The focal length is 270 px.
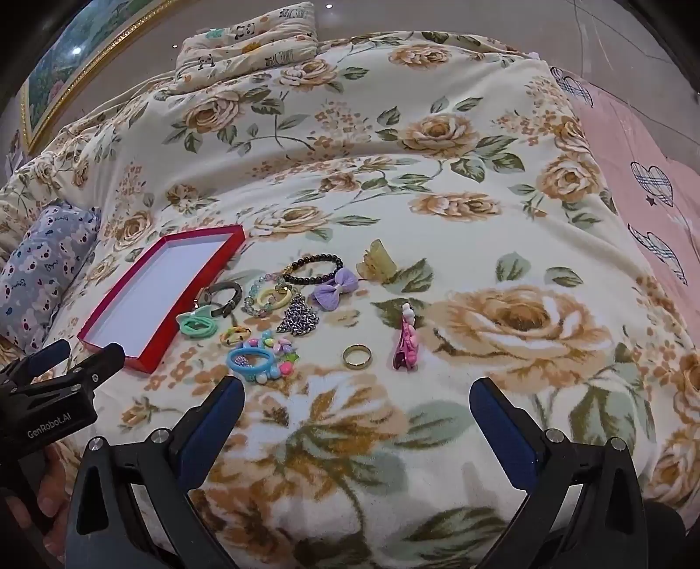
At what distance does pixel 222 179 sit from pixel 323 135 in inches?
10.91

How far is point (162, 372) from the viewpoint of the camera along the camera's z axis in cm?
22.6

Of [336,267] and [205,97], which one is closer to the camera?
[336,267]

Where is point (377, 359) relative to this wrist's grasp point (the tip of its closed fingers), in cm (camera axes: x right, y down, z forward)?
(1.6, 1.0, 8.0)

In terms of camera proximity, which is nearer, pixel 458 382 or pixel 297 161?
pixel 458 382

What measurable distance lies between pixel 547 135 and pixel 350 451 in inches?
26.21

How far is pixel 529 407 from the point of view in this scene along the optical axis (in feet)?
0.490

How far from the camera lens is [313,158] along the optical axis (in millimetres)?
582

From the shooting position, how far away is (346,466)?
14.7 centimetres

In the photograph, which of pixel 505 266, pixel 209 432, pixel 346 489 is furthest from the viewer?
pixel 505 266

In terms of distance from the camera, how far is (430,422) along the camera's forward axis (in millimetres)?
163

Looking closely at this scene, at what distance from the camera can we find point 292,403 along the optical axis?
0.607ft

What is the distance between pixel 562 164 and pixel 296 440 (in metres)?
0.625

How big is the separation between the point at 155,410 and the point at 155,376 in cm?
5.2

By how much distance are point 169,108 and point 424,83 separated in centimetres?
68.2

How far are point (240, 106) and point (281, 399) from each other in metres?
0.690

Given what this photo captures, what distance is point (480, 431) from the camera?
0.150 meters

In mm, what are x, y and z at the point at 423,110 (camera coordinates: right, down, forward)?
(165, -459, 521)

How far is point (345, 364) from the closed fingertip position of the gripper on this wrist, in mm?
82

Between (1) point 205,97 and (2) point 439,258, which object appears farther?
(1) point 205,97

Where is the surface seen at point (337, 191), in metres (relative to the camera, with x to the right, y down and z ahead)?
(-0.036, -0.214, 0.501)

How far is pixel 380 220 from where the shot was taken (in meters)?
0.389

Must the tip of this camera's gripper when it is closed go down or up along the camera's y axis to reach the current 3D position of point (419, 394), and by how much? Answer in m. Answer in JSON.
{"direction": "down", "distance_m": 0.030}

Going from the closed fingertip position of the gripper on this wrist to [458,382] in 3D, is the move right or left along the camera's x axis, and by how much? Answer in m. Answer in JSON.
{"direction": "right", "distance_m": 0.074}

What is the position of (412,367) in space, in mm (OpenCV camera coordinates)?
(43, 51, 197)

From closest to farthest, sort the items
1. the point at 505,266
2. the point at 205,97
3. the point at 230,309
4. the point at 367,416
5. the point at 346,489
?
the point at 346,489 → the point at 367,416 → the point at 505,266 → the point at 230,309 → the point at 205,97

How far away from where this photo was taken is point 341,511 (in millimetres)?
126
